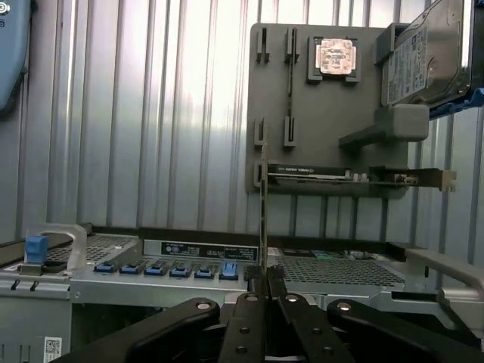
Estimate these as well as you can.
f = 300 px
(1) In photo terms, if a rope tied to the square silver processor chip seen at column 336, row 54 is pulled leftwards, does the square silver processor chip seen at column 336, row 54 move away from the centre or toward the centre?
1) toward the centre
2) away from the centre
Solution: 1) toward the centre
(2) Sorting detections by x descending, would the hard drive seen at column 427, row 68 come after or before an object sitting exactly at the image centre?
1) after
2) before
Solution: 2) before
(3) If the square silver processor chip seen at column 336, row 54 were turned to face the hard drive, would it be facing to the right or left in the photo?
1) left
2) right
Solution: 2) right
